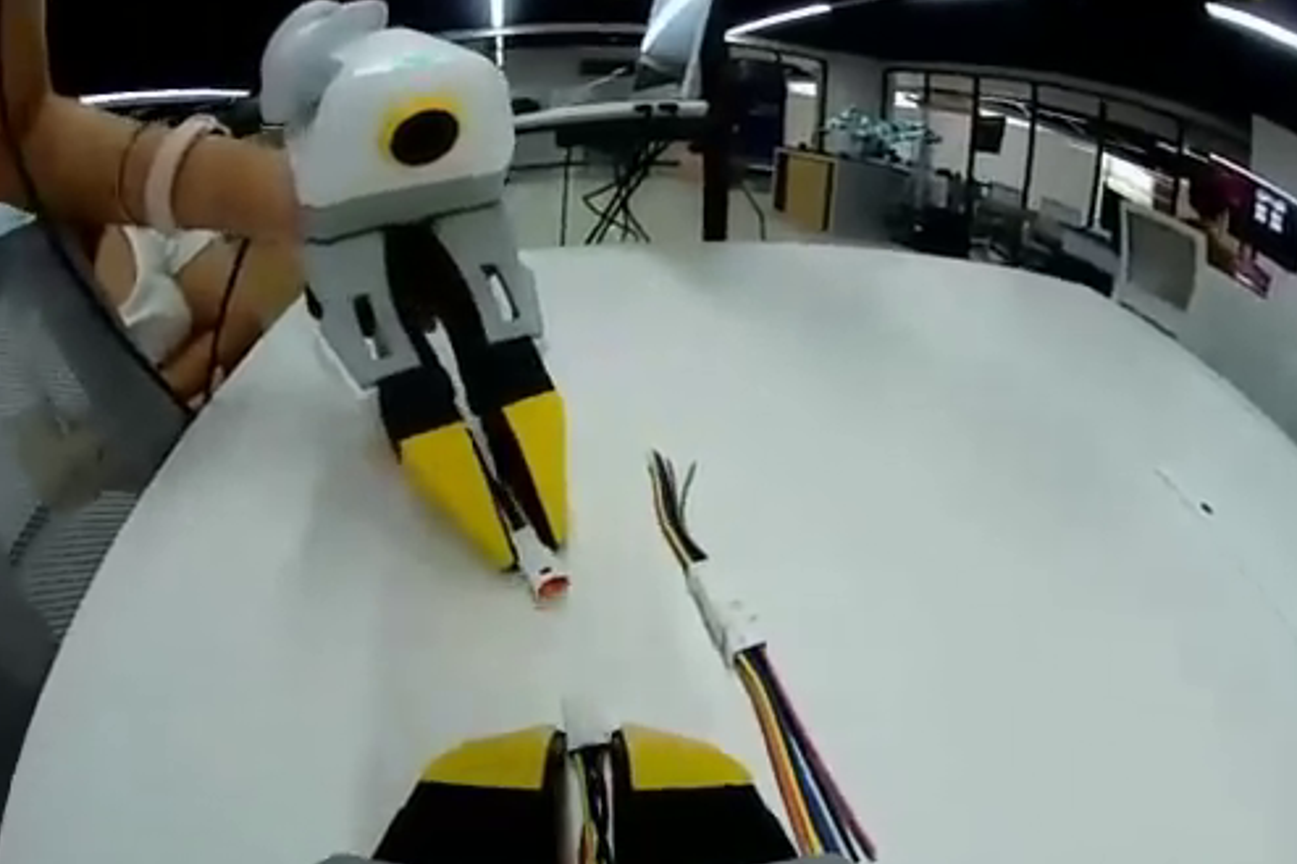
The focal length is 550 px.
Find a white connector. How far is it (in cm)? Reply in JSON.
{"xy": [542, 571], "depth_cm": 16.9}
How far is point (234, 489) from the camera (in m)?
0.219
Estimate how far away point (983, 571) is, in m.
0.159
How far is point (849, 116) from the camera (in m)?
3.872
